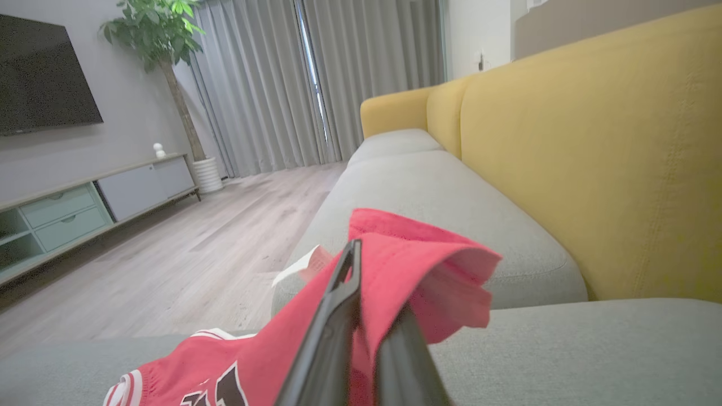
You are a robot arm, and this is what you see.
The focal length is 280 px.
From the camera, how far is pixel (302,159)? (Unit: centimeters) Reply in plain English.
In this image, the depth of pixel (302,159) is roughly 359 centimeters.
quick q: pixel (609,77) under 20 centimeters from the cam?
no
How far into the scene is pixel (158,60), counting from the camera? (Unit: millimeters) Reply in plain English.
From where the picture was taken, pixel (158,60) is about 2590 millimeters away.
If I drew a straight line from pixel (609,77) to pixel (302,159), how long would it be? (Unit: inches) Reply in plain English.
In the real scene, pixel (609,77) and pixel (302,159) are separated by 136 inches, point to point.
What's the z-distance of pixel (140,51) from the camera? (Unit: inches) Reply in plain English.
The camera is separated from pixel (140,51) by 98 inches.
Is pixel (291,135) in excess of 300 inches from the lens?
no
